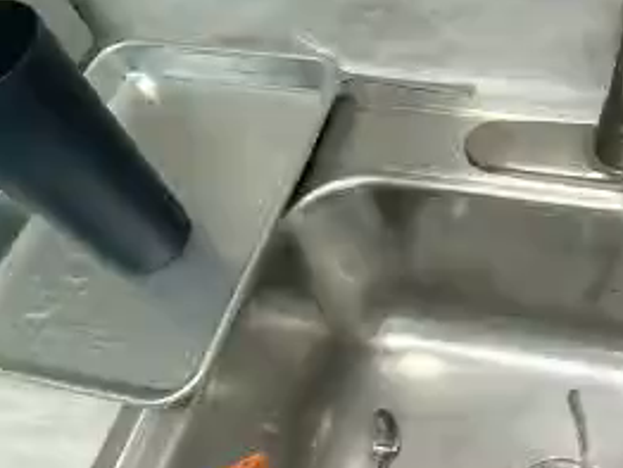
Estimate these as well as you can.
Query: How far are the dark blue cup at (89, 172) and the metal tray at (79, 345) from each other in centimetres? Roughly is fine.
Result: The real-world distance between the dark blue cup at (89, 172) and the metal tray at (79, 345) is approximately 13 centimeters.
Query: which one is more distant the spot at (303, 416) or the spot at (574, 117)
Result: Between the spot at (303, 416) and the spot at (574, 117), the object deeper in the scene is the spot at (303, 416).
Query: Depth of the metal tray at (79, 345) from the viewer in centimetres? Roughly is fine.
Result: The distance from the camera to the metal tray at (79, 345) is 47 centimeters.
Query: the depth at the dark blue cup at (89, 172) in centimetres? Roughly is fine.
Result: The range from the camera to the dark blue cup at (89, 172) is 42 centimeters.
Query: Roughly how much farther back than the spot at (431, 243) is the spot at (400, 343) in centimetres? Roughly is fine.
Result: Compared with the spot at (431, 243), the spot at (400, 343) is farther from the lens by 8 centimeters.
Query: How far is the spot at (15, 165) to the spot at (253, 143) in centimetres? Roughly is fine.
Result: The real-world distance between the spot at (15, 165) and the spot at (253, 143) is approximately 19 centimeters.
